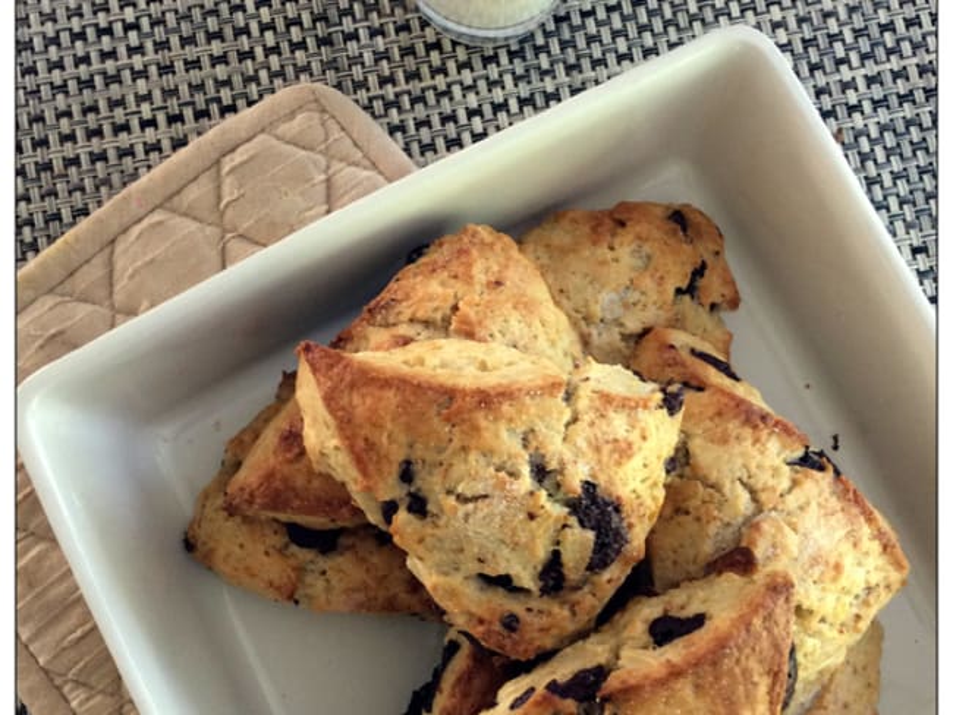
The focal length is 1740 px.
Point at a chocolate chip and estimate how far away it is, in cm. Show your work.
Position in the image: (600, 525)
Edges: (587, 479), (612, 561)
Size in the image = √((612 − 587)² + (561 − 479)²) = 86 px
Real size ≈ 2.0 cm
Depth = focal length × real size ÷ size in the image = 1740 × 2.0 ÷ 86 = 40.5 cm
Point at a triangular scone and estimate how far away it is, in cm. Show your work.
Position in the image: (496, 475)
Edges: (299, 372), (642, 551)
Size in the image = √((642 − 299)² + (551 − 372)²) = 387 px
Real size ≈ 9.0 cm
Depth = focal length × real size ÷ size in the image = 1740 × 9.0 ÷ 387 = 40.5 cm
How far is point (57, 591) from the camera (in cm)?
50.9
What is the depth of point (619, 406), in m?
0.410
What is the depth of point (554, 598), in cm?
41.1
